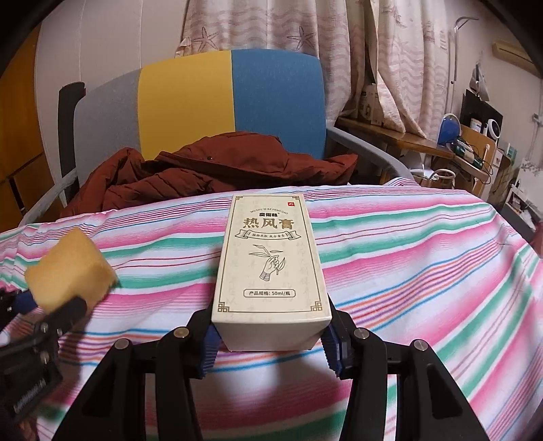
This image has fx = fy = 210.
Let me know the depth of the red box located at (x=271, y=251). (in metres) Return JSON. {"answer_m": null}
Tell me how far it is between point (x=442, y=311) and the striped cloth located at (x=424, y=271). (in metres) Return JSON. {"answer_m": 0.050}
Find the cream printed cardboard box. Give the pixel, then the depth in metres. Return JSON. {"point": [271, 267], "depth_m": 0.100}
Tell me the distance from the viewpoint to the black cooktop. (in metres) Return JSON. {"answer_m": null}
